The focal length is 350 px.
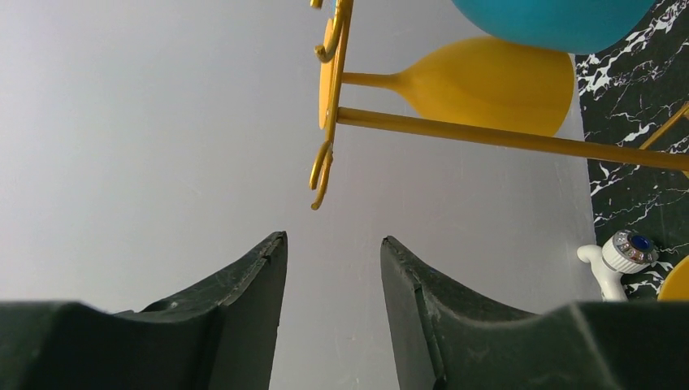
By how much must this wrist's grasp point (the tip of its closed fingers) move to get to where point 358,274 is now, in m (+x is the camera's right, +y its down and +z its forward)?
(0.026, 0.067, 0.246)

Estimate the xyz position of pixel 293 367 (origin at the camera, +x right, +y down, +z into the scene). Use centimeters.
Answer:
(-4.6, 17.7, 36.5)

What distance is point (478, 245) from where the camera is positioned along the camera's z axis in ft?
1.354

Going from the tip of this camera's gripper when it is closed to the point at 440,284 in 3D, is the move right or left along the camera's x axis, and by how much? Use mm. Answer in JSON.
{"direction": "right", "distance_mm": 29}

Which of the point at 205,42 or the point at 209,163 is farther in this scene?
the point at 205,42

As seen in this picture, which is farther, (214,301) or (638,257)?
(638,257)

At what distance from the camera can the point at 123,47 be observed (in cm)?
44.4

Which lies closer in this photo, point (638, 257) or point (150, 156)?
point (638, 257)

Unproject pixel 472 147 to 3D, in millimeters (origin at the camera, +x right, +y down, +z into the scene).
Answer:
(171, -65, 447)

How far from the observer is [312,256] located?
0.397m

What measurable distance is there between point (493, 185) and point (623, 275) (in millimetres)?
162

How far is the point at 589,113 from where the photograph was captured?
444mm

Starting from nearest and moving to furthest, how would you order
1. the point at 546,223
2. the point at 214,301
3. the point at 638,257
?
the point at 214,301
the point at 638,257
the point at 546,223

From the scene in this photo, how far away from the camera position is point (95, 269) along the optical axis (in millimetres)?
380

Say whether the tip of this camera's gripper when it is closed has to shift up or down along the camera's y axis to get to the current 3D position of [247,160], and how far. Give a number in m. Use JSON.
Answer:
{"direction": "up", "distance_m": 0.063}

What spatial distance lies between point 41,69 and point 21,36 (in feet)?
0.172

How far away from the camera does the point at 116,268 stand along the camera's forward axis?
0.381 meters

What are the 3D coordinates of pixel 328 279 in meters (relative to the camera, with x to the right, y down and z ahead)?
(-0.011, 0.090, 0.391)

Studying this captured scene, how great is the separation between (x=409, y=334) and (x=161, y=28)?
1.674ft

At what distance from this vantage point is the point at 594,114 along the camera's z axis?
0.436m

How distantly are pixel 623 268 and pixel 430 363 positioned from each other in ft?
1.251

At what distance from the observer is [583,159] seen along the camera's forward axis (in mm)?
443

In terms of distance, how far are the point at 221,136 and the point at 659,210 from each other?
476 millimetres

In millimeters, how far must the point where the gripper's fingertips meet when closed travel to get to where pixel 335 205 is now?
265

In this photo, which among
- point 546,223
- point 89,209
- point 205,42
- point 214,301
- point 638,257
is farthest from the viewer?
point 205,42

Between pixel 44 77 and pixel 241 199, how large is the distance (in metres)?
0.292

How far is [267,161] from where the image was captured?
42.4 cm
